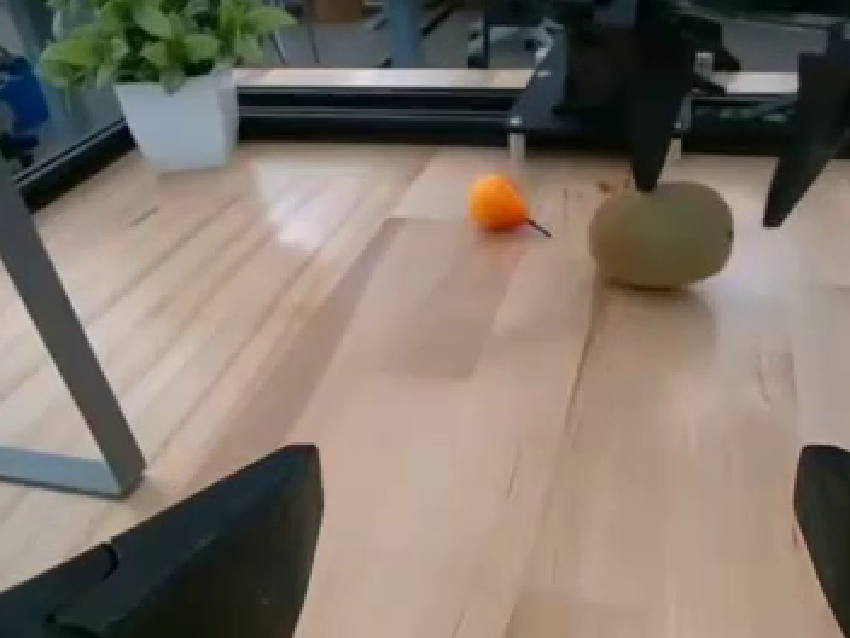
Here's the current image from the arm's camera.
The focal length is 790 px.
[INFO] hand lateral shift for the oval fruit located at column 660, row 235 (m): right: 0.068
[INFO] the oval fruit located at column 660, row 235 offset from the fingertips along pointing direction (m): 0.273
